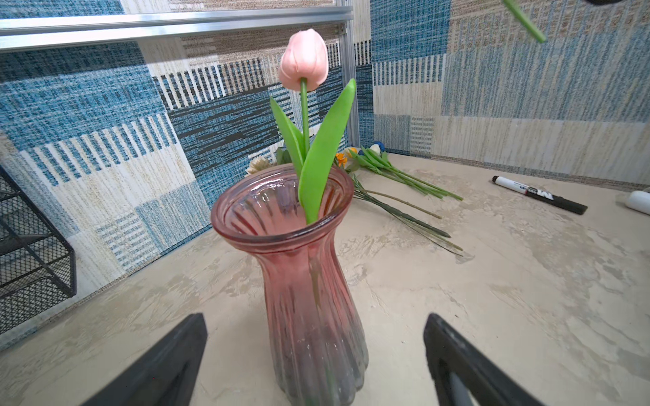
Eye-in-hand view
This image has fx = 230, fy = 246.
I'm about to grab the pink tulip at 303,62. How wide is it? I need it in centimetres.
3.3
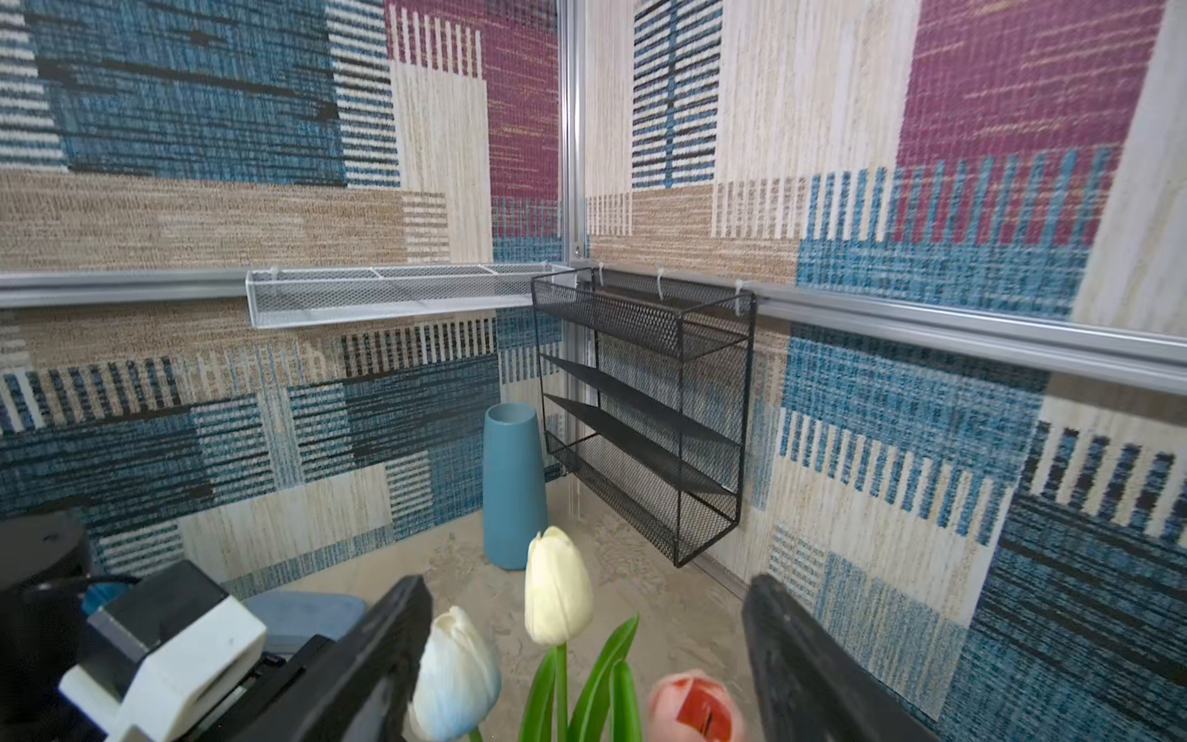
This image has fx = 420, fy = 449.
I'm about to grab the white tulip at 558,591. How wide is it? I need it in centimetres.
3.1
